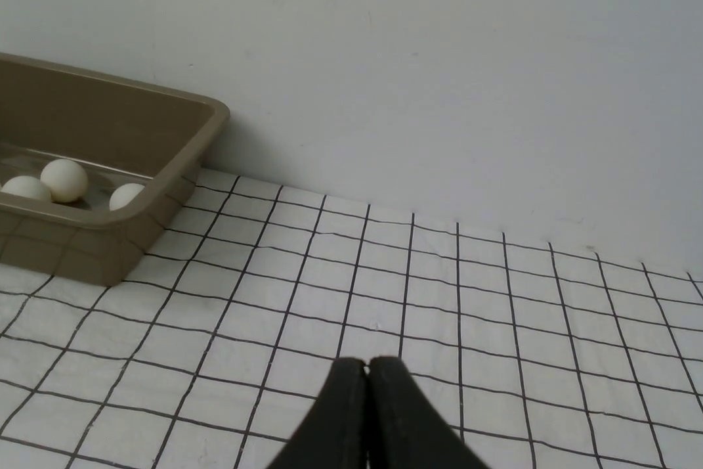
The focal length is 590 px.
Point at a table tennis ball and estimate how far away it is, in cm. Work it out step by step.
Location: (64, 179)
Edge pixels: (49, 189), (83, 169)
Span in the image = sqrt((83 - 49)^2 + (189 - 169)^2) = 39 px
Physical span: about 3.5 cm
Depth = focal length * physical span / span in the image = 590 * 3.5 / 39 = 52.9 cm
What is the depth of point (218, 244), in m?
0.551
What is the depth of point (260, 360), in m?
0.446
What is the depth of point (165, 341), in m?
0.449
